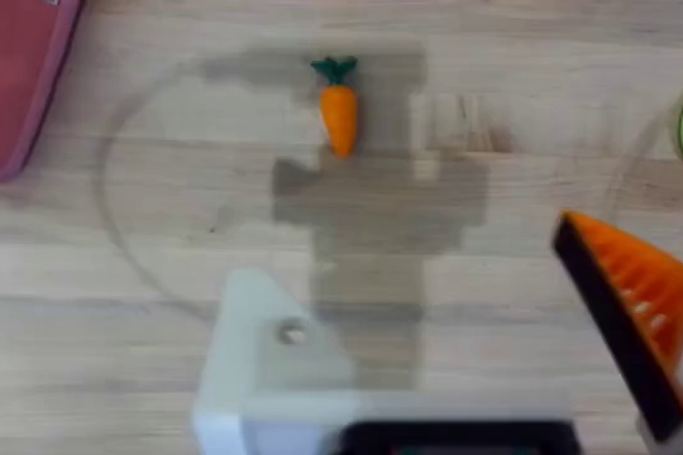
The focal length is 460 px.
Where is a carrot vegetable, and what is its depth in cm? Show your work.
Pixel: (338, 99)
Edges: (334, 60), (334, 152)
Size in the image = 152 - 60 = 92 px
Real size ~ 7.4 cm
Distance from the camera = focal length * real size / size in the image = 460 * 7.4 / 92 = 37.0 cm
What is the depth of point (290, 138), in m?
0.386
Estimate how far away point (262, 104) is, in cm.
38.1
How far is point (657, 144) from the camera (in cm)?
40.6
